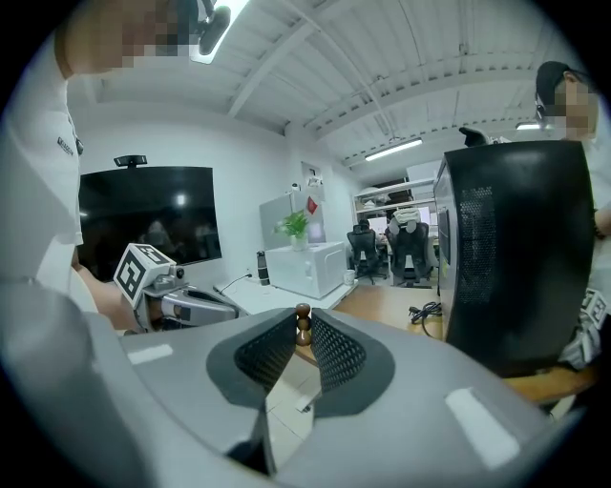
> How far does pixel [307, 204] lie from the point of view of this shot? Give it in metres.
1.471 metres.
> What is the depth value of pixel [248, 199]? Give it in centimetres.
152.8 centimetres.
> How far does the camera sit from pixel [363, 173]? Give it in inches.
145.6 inches.
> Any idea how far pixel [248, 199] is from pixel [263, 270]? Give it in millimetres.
911 millimetres.
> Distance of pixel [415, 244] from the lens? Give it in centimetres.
141.0 centimetres.
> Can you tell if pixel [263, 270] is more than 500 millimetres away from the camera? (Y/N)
Y.
